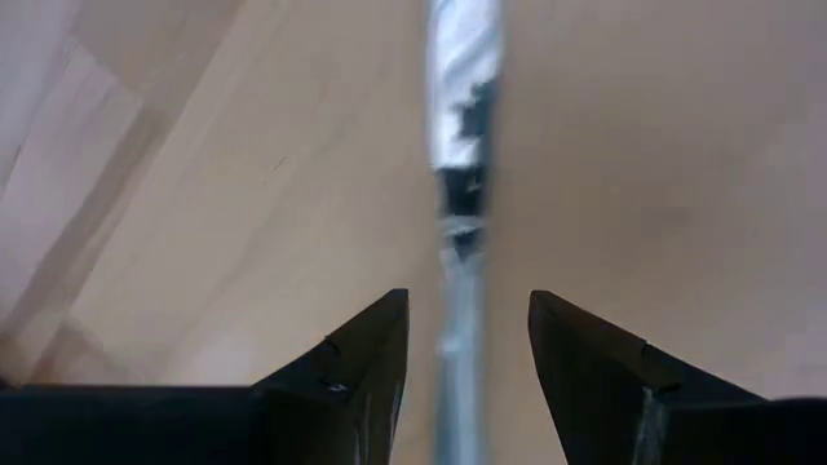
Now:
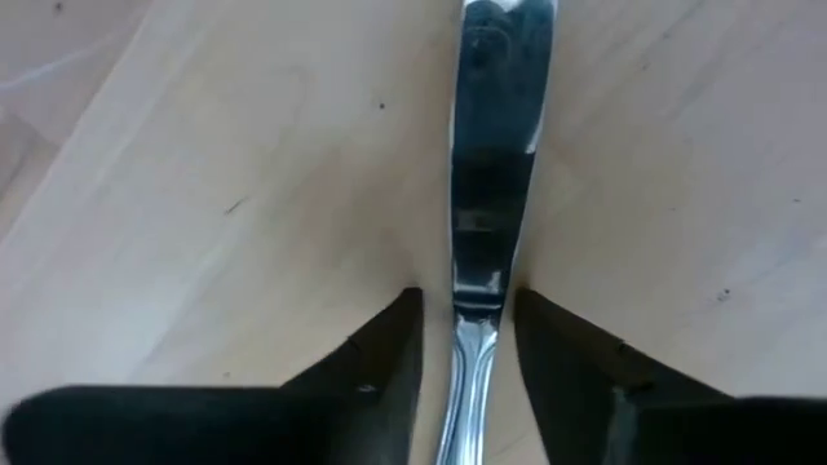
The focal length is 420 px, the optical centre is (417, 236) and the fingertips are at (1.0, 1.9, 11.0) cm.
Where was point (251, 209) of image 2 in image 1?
[290, 170]
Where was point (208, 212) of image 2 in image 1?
[264, 173]
